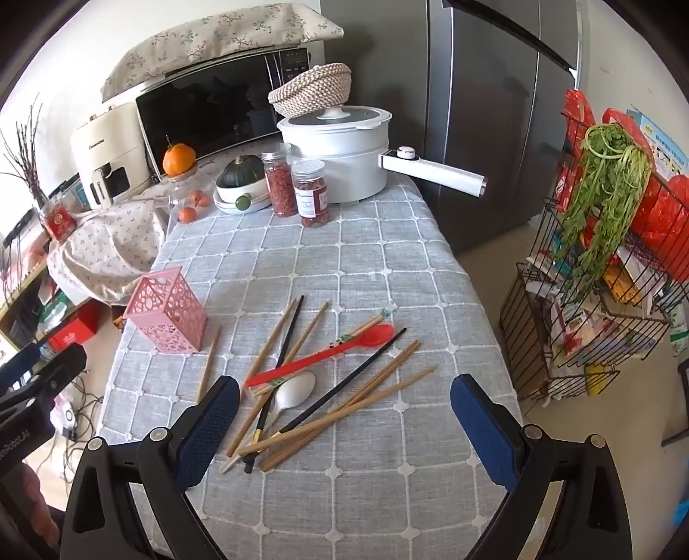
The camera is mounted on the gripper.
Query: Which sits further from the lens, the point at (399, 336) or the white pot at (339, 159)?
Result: white pot at (339, 159)
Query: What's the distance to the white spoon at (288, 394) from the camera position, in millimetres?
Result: 270
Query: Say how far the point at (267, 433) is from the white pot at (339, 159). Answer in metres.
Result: 0.446
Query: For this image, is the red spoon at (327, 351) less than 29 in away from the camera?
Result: yep
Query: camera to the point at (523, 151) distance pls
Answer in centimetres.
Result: 62.0
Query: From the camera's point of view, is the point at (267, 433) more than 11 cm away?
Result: yep
